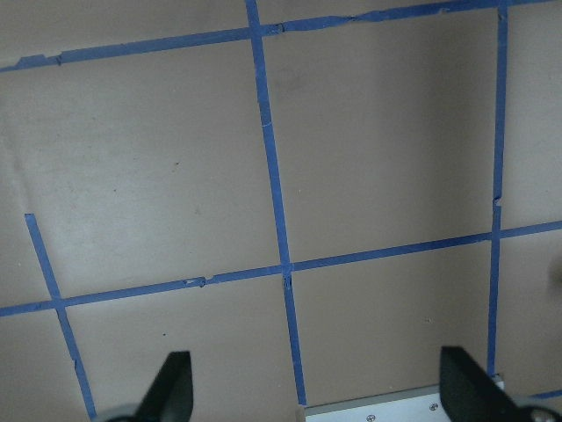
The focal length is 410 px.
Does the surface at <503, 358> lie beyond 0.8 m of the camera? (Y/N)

N

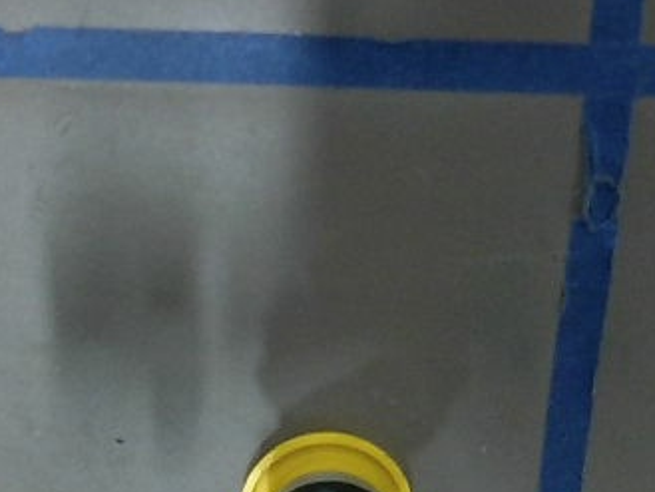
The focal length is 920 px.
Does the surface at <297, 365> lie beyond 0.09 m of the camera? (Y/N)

Y

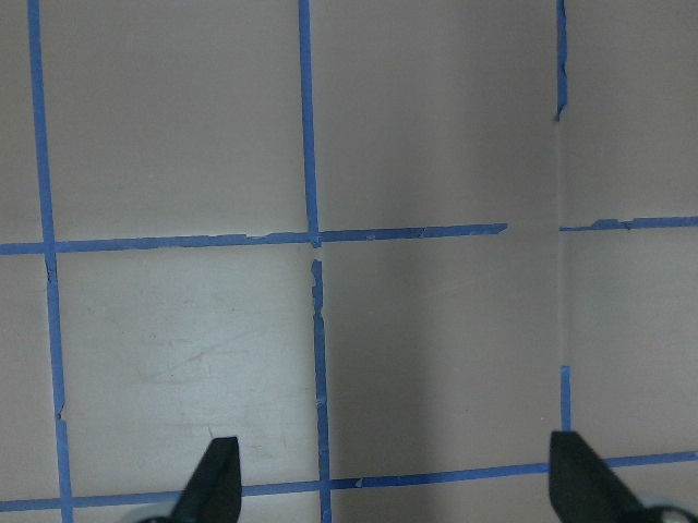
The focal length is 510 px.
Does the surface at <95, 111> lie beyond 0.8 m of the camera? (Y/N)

N

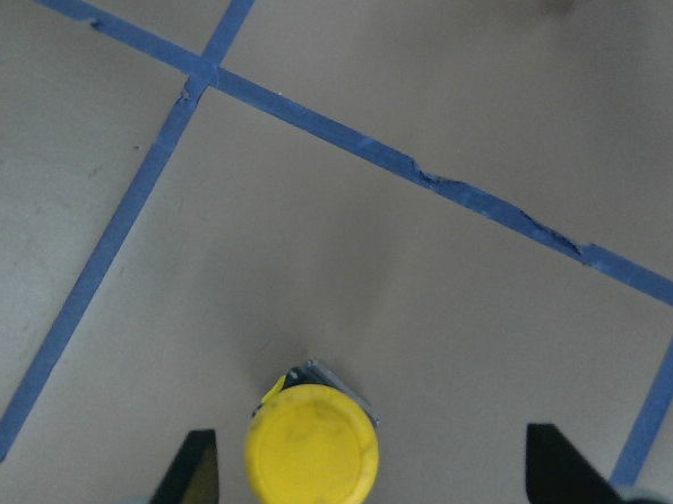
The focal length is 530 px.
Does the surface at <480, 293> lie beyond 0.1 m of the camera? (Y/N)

Y

